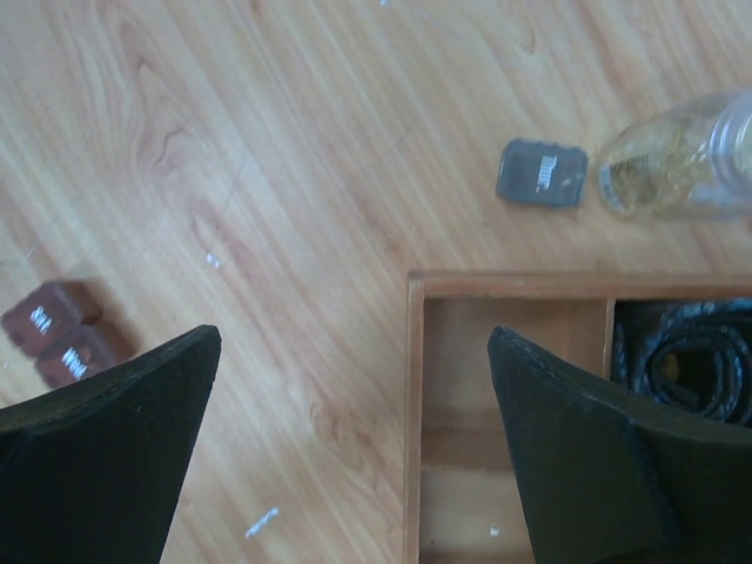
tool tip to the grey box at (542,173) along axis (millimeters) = 98
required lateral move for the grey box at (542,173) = right
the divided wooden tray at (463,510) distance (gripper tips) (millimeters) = 168
